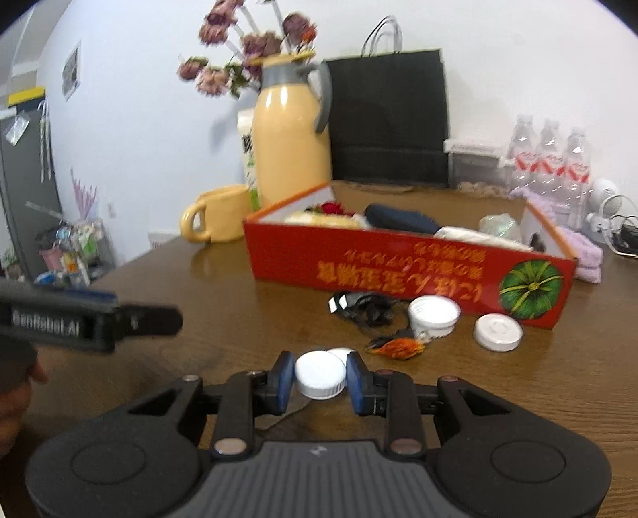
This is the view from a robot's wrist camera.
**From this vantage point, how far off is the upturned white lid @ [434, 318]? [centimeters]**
22cm.

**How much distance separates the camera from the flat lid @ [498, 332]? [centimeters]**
20cm.

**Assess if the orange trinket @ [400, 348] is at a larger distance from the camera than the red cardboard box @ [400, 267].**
No.

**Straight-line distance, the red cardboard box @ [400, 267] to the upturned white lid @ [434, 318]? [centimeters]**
5cm.

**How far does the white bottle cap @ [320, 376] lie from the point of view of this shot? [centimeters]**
12cm.

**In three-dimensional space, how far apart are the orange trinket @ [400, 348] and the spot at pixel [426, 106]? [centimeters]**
46cm.

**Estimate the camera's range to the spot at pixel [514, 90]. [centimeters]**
45cm.

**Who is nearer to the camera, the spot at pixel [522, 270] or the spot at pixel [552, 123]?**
The spot at pixel [522, 270].

